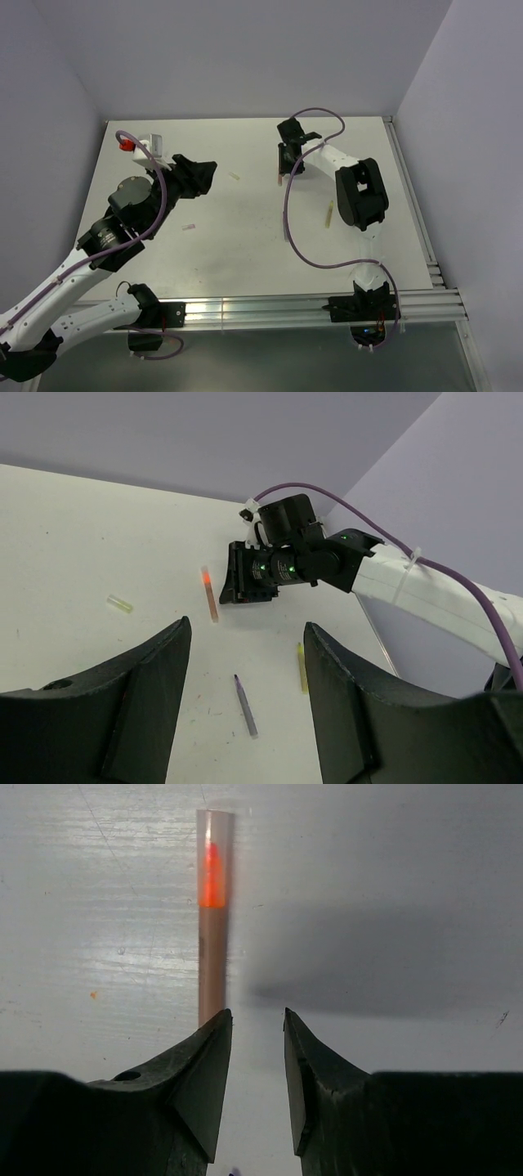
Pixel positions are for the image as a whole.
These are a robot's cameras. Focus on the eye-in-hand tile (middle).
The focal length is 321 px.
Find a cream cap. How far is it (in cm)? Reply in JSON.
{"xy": [119, 604], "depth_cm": 51.3}
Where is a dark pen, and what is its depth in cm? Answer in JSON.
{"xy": [244, 704], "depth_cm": 53.0}
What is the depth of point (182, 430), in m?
0.596
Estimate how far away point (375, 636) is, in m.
0.816
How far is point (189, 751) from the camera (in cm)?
45.2
